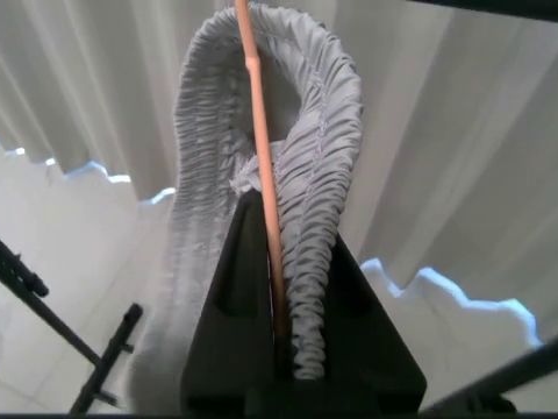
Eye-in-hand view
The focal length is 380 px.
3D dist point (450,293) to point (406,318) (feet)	0.6
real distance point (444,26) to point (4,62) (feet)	4.1
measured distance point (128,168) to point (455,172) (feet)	3.3
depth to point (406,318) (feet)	4.0
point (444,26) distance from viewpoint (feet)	2.3
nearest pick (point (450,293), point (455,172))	point (455,172)
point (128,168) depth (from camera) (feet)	4.2
